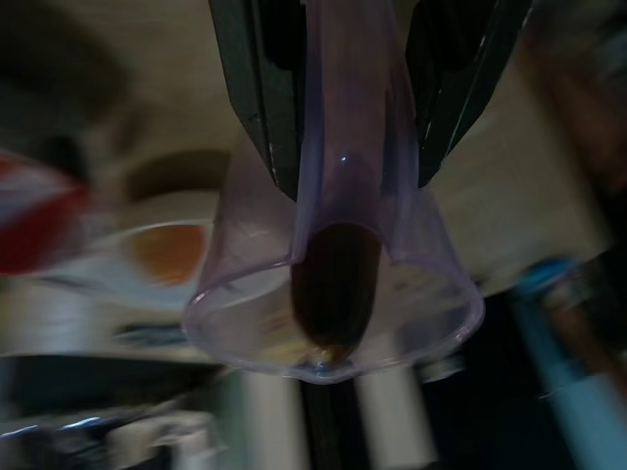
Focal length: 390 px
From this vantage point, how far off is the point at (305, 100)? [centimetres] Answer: 7.4 centimetres.
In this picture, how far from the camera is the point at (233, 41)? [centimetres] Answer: 6.4 centimetres.
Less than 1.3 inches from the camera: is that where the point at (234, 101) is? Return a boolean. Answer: False
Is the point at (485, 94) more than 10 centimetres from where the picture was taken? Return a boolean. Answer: False
